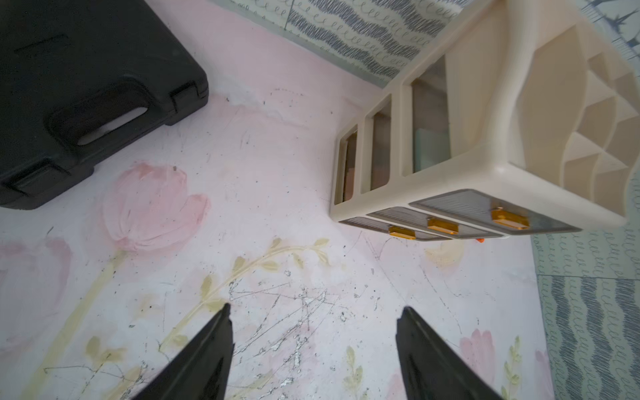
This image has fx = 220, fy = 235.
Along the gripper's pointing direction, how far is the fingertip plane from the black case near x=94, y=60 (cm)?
About 20.6 cm.
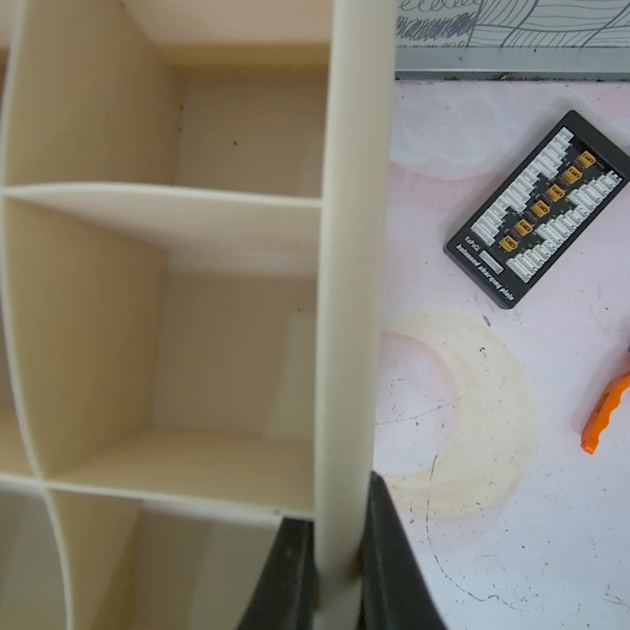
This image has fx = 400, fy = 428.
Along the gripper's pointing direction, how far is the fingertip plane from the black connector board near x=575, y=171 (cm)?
About 25.1 cm.
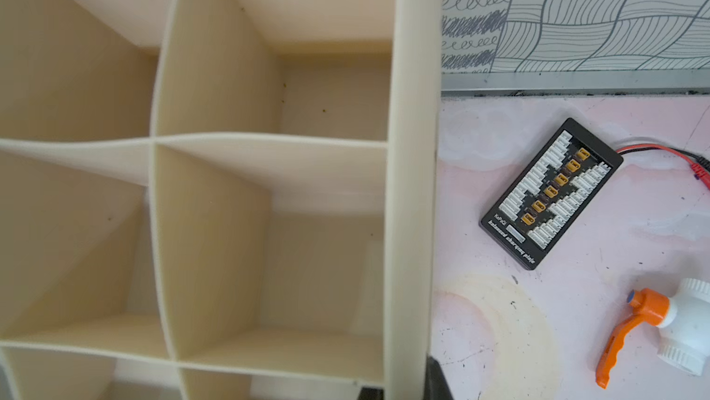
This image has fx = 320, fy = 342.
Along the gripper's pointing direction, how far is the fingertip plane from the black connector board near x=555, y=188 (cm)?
About 23.3 cm.
